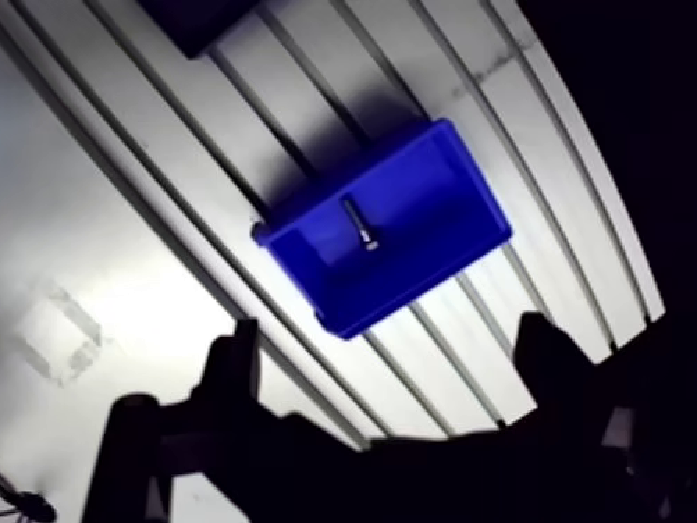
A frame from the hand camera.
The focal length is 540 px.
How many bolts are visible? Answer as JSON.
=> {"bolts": 1}
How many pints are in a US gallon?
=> 8 pints
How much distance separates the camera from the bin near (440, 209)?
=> The distance between the lens and the bin near (440, 209) is 444 millimetres.
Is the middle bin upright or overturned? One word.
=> Upright
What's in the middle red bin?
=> That bin is blue; it holds metal hardware.
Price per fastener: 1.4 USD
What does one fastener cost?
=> 1.4 USD
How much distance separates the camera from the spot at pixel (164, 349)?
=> Measured from the camera, the spot at pixel (164, 349) is 462 millimetres away.
